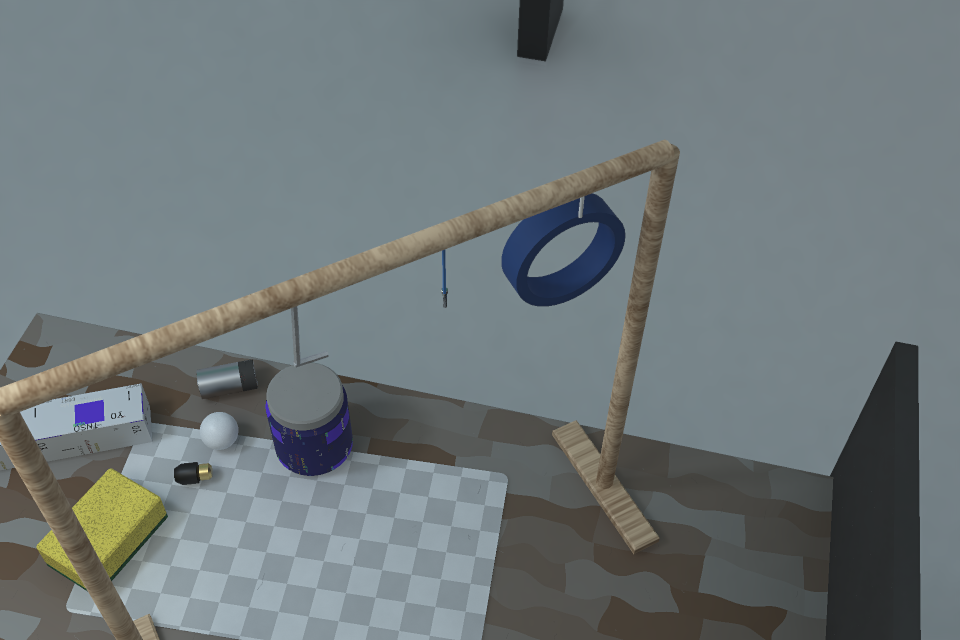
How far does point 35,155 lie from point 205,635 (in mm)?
1981

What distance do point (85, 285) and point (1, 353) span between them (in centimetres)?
23.2

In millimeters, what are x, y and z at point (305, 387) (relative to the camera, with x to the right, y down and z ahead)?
(-174, 67, 1113)

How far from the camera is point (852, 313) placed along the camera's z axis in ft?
7.979

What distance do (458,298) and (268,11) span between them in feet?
3.834

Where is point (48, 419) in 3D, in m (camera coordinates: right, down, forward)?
(-0.445, 0.103, 1.152)

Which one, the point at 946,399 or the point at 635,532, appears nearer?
the point at 635,532

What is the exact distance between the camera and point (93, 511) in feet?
3.578

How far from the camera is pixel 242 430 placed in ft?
3.938

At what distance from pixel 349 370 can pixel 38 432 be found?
46.84 inches

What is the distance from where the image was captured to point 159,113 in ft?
9.248

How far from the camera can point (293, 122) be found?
280.4 cm

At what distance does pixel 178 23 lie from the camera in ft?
10.022

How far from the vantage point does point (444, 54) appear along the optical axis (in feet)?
9.789

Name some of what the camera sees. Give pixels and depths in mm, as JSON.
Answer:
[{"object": "battery", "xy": [227, 379], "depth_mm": 1206}, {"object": "sponge", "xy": [109, 525], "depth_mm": 1081}]

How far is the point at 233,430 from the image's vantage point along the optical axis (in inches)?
45.82

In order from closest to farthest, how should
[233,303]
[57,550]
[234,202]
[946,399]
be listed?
[233,303]
[57,550]
[946,399]
[234,202]
